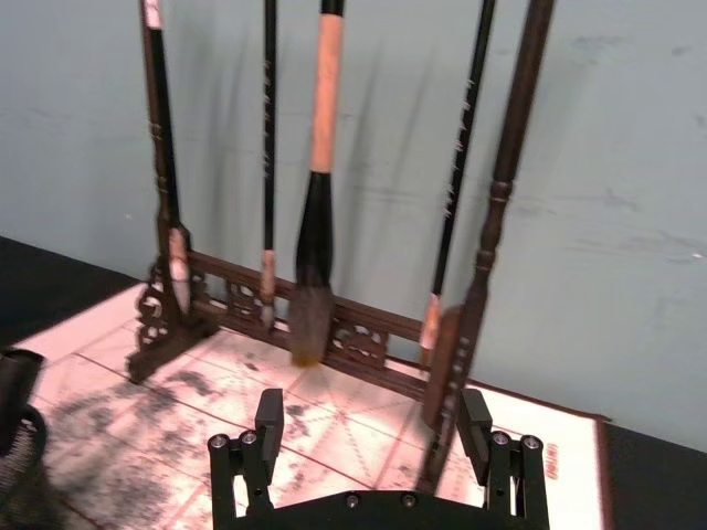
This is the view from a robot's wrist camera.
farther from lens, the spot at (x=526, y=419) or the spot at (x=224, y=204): spot at (x=224, y=204)
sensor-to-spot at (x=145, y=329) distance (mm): 362
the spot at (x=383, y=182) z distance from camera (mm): 380
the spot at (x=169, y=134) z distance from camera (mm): 304
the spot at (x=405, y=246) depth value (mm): 394
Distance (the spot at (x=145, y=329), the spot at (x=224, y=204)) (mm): 155
